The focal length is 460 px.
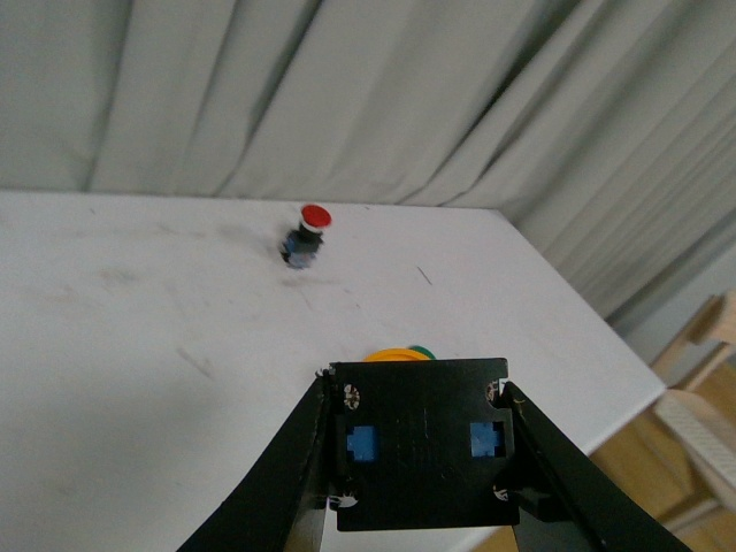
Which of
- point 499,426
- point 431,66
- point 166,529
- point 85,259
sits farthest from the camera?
point 431,66

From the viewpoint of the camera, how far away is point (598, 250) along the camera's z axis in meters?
1.18

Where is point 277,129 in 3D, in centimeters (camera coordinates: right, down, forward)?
(-10.4, -17.5, 52.2)

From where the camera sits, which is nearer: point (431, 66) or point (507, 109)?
point (431, 66)

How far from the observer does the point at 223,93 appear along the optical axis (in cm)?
45.2

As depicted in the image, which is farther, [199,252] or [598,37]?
[598,37]

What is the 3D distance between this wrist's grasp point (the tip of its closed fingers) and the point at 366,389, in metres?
0.02

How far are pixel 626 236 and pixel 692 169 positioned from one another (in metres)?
0.21

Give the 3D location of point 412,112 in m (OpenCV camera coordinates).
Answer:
(0.058, -0.228, 0.614)

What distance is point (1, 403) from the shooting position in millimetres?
317

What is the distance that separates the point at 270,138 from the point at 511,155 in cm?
44.8

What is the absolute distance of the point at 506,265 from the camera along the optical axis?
32.24 inches

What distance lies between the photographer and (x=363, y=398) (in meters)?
0.08

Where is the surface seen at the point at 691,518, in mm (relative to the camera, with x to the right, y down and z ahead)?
(845, 616, 1189)

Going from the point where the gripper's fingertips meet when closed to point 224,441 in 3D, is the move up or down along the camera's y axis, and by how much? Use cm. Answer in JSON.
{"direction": "down", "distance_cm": 10.8}

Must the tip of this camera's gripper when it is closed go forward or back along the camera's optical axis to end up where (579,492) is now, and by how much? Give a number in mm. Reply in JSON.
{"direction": "back", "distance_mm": 34}

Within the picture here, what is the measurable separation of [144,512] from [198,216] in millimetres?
339

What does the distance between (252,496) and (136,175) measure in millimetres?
508

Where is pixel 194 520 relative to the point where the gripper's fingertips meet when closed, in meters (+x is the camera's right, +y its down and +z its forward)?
(-0.132, 0.147, 0.219)

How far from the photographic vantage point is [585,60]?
66.4cm

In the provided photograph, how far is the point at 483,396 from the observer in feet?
0.28

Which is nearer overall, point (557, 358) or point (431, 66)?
point (431, 66)

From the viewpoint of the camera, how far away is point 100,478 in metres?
0.31

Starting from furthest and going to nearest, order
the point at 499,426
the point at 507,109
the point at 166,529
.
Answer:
1. the point at 507,109
2. the point at 166,529
3. the point at 499,426

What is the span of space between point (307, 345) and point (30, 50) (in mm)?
343

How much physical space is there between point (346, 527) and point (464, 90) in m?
0.64

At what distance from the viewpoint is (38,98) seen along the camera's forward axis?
1.250 ft
